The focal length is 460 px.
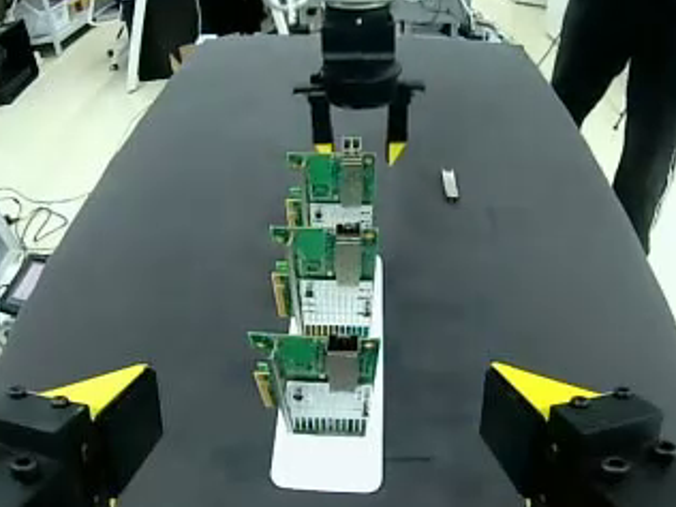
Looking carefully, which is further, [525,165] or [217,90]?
[217,90]

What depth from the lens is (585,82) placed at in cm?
105.8

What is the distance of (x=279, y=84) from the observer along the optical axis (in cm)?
70.0

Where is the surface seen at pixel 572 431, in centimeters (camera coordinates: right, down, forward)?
(4.1, 3.2, 6.9)

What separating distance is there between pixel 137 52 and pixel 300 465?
267.6 centimetres

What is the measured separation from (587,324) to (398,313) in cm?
18.0

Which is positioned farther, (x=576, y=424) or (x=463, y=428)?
(x=463, y=428)

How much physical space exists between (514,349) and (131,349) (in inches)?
13.36

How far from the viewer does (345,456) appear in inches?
12.22

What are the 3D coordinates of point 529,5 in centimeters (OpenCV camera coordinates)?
(175.5, -221.8, 339.3)

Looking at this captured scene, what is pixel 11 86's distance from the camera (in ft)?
8.108

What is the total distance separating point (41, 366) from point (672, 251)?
6.290ft

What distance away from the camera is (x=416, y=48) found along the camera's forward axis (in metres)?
0.793

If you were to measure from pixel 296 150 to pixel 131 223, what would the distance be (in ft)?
0.746

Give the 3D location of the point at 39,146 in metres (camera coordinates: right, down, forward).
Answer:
(-1.658, -0.559, 2.066)

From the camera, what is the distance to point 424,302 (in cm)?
40.6

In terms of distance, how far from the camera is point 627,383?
0.328 m

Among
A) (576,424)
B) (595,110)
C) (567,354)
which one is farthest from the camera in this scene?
(595,110)

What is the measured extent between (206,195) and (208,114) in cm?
19.4

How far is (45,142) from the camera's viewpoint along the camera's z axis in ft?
6.844

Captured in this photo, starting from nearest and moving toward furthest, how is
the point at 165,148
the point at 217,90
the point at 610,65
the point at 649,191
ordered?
the point at 165,148 → the point at 217,90 → the point at 610,65 → the point at 649,191

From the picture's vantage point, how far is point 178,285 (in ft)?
1.402

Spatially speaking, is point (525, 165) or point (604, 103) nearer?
point (525, 165)
